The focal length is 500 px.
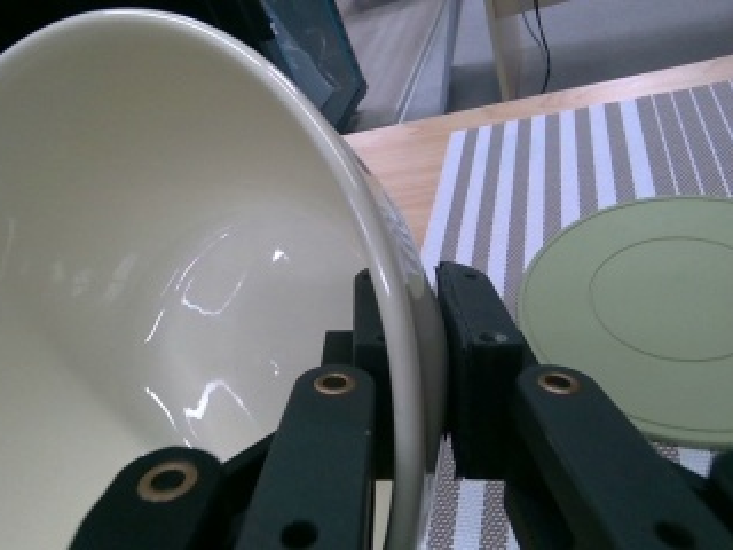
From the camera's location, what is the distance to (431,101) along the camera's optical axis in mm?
1913

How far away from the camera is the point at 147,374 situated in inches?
7.16

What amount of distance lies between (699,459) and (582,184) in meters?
0.20

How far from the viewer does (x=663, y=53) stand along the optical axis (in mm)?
1351

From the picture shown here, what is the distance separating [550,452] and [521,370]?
1.8 centimetres

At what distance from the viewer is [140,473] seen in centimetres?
5.9

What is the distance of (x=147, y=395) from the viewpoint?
18.1 cm

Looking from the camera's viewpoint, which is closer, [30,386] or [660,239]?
[30,386]

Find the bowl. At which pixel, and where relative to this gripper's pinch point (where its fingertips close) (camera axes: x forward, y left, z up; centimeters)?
(122, 285), offset (7.2, 10.0, 0.3)

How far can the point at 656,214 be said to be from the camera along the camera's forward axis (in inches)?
11.51

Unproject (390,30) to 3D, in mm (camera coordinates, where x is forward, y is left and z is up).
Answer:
(2661, -131, 1310)

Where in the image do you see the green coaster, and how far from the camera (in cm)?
(695,315), 24.0 cm

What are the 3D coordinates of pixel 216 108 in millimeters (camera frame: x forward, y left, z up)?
(138, 41, 46)

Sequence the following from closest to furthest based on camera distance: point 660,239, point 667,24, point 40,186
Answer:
point 40,186, point 660,239, point 667,24

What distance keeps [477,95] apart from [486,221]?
151.1 centimetres

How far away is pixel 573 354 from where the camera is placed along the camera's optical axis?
249 mm

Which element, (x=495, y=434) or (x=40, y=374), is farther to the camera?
(x=40, y=374)

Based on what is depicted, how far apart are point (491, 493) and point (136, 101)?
206 mm

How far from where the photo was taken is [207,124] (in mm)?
148
